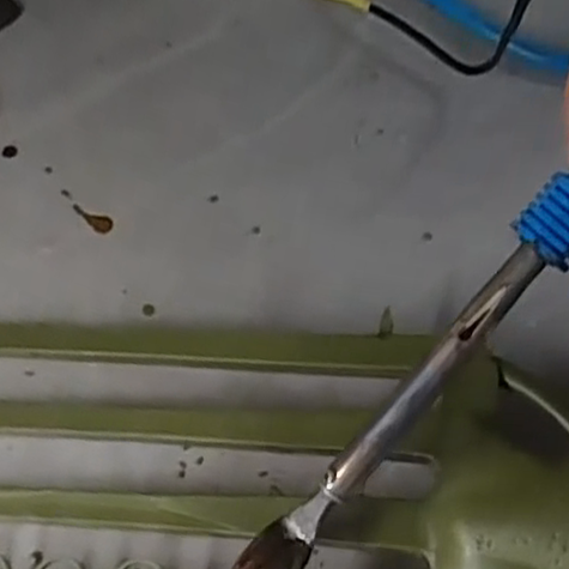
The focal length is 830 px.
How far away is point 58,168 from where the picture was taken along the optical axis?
1.614 ft

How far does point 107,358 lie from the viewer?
417 millimetres

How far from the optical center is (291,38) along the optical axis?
1.691 ft

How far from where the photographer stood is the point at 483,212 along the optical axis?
45.7cm

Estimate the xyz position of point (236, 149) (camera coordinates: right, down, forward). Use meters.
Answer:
(-0.026, -0.073, 0.486)

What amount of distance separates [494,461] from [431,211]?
0.529ft

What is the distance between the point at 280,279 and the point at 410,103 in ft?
0.430

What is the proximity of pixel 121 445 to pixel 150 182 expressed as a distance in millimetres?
154

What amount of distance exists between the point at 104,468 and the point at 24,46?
0.882 ft

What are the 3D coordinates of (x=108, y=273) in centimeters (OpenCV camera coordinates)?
(-9.3, -0.4, 45.6)

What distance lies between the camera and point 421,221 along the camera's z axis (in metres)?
0.456

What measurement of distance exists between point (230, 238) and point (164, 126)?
0.266 ft

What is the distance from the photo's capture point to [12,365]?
43.3cm

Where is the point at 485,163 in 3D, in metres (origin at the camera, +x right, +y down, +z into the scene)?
(0.112, -0.065, 0.474)

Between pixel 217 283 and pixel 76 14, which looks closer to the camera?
pixel 217 283

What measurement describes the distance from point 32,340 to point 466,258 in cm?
22.6

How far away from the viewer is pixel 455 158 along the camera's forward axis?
1.558 ft

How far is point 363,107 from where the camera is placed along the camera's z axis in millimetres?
495

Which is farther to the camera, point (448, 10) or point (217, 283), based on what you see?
point (448, 10)

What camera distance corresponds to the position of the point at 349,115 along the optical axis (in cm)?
49.4
